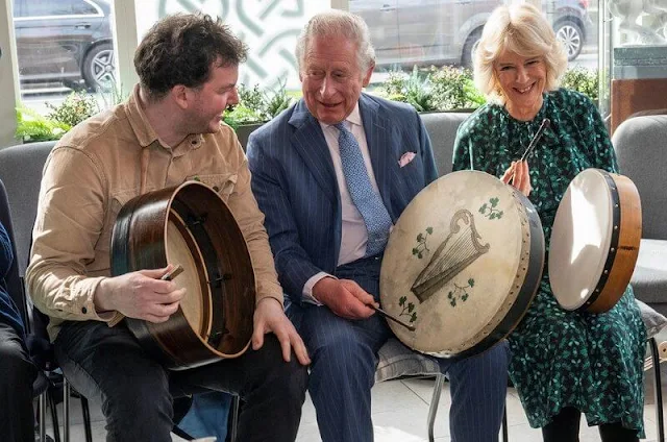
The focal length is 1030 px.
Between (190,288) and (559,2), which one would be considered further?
(559,2)

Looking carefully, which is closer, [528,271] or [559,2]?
[528,271]

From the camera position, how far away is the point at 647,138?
3.78 meters

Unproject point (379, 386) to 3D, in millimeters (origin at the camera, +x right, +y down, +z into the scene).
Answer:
(180, 640, 3984)

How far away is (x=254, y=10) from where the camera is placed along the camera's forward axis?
4.90 m

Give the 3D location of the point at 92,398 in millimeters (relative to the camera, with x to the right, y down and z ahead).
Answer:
(-549, 405, 2340)

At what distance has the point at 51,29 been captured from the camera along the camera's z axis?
470cm

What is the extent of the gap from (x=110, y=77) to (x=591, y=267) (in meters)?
2.81

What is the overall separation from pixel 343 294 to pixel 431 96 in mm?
2437

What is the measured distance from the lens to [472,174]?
102 inches

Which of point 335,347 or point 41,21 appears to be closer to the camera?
point 335,347

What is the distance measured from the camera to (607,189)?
253 centimetres

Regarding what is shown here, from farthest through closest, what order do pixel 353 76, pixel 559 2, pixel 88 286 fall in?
1. pixel 559 2
2. pixel 353 76
3. pixel 88 286

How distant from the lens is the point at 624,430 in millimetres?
2645

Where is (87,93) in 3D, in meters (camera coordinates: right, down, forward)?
(-1.14, -0.59, 4.74)

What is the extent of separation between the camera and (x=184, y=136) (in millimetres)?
2518

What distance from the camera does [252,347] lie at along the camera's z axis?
243 cm

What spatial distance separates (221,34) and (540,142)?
1.05 meters

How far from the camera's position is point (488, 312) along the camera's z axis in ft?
7.83

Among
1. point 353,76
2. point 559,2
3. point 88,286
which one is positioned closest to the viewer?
point 88,286

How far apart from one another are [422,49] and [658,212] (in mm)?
1970

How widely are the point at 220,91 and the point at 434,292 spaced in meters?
0.72

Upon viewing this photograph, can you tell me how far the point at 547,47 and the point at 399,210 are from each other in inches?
25.4
